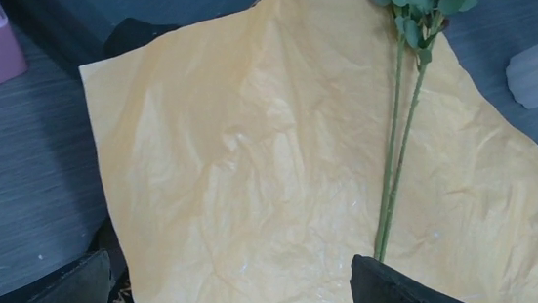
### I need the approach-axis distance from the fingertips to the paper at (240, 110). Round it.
Looking down the gripper's axis, the fingertips are behind the paper at (240, 110) by 0.23 metres.

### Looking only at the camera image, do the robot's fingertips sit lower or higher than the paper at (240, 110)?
The robot's fingertips are lower in the camera image.

